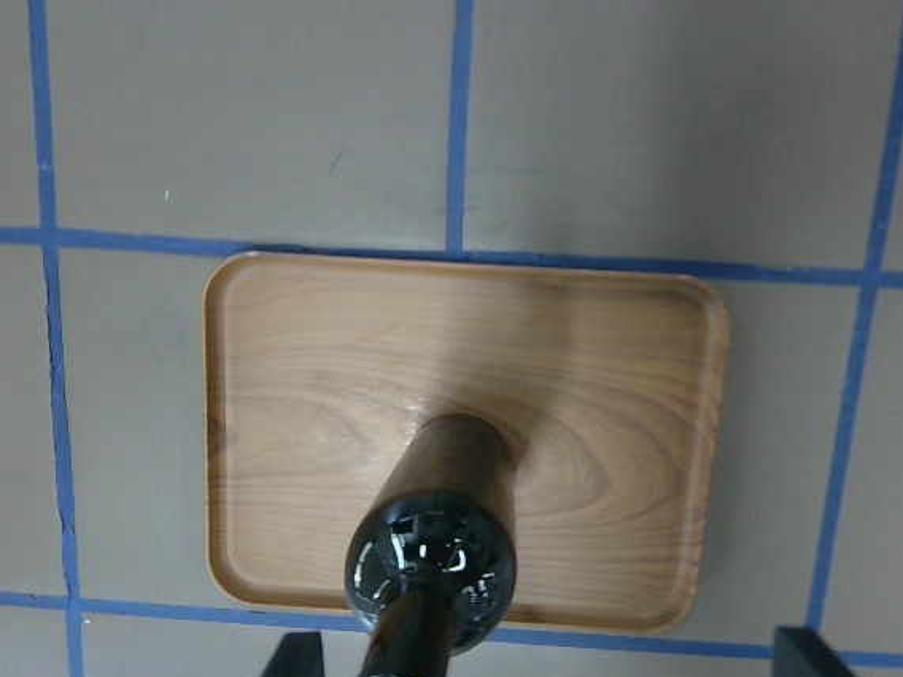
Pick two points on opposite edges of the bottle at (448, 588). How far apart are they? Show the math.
Real size ≈ 6.7 cm
Endpoints: (345, 588), (512, 588)
Size in the image = 512 - 345 = 167 px
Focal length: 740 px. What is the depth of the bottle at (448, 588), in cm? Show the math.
Depth = focal length · real size / size in the image = 740 · 6.7 / 167 = 29.7 cm
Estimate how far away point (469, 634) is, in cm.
29.0
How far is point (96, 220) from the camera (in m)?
0.44
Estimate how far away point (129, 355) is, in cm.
45.2
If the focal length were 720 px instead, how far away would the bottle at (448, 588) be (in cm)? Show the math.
Depth = focal length · real size / size in the image = 720 · 6.7 / 167 = 28.9 cm
